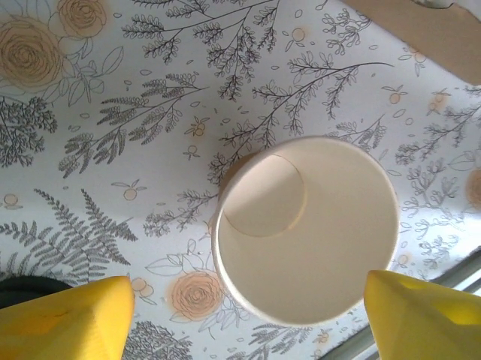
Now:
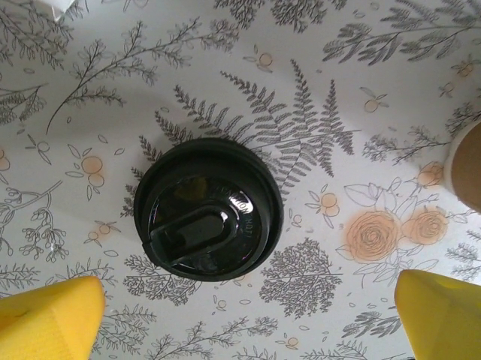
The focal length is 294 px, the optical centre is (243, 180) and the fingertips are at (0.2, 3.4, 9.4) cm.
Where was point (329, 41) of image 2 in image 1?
[60, 160]
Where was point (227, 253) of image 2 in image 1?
out of view
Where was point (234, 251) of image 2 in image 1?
out of view
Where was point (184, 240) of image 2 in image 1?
out of view
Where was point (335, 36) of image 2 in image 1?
[63, 154]
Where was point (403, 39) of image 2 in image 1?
[127, 129]
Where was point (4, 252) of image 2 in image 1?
out of view
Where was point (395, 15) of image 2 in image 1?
[108, 114]
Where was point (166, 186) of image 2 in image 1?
out of view
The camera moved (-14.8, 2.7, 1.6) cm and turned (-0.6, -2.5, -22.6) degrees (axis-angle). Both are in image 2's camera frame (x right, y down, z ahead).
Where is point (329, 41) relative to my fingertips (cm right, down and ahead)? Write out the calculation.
Match in image 1: (60, 160)
Lens distortion: small
Corrected for the turn = (60, 160) rotated by (0.6, 2.5, 22.6) degrees = (98, 93)
Parallax in x = 98 - 329 = -231 px
Pixels from centre = 98 - 243 = -145 px
Depth = (focal length * move right - pixels from centre * move ahead) / parallax = (294 * (-14.8) - (-145) * 1.6) / (-231) = (-4351.2 - (-232)) / (-231) = -4119.2 / (-231) = 17.8 cm
Right of the camera = (x - centre x) * depth / focal length = (329 - 243) * 17.8 / 294 = 5.2 cm
Down from the camera = (y - centre y) * depth / focal length = (41 - 180) * 17.8 / 294 = -8.4 cm
Offset = (right, down, depth) - fingertips = (5.2, -8.4, 17.8) - (0.2, 3.4, 9.4) = (5.0, -11.8, 8.4) cm
Is that point where the fingertips would close? no
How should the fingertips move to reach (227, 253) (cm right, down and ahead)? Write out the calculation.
Match in image 1: out of view, so can't triangulate
Depth: about 16.7 cm
Right of the camera = (x - centre x) * depth / focal length = (227 - 243) * 16.7 / 294 = -0.9 cm
Down from the camera = (y - centre y) * depth / focal length = (253 - 180) * 16.7 / 294 = 4.1 cm
Offset = (right, down, depth) - fingertips = (-0.9, 4.1, 16.7) - (0.2, 3.4, 9.4) = (-1.1, 0.7, 7.3) cm
Is that point where the fingertips would close? no
